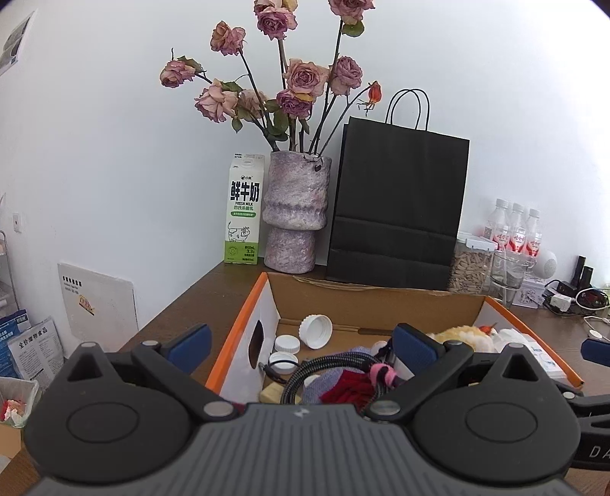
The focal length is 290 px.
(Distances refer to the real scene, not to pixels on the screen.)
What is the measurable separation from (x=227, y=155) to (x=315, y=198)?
0.269m

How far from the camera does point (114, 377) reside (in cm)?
6.2

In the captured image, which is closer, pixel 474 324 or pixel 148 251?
pixel 474 324

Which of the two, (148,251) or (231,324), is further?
(148,251)

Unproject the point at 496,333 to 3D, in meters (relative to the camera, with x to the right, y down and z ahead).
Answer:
(0.184, 0.074, 0.217)

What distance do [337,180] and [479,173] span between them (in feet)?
1.187

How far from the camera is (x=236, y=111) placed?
0.456 metres

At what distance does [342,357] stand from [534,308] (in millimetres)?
583

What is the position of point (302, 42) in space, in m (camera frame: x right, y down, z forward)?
(0.000, -0.513, 0.547)

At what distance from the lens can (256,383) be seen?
233mm

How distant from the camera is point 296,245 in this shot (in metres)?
0.576

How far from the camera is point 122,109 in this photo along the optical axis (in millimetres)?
636

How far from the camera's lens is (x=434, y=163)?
1.635 feet

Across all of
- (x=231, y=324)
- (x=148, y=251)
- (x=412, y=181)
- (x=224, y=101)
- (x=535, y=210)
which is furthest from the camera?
(x=148, y=251)

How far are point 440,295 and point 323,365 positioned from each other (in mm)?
220

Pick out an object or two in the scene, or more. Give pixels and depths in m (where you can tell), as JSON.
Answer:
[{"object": "box", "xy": [365, 301], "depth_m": 0.369}, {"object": "braided cable", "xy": [324, 368]}]

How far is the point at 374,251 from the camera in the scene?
55.1 cm

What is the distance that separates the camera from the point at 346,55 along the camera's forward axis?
0.547m
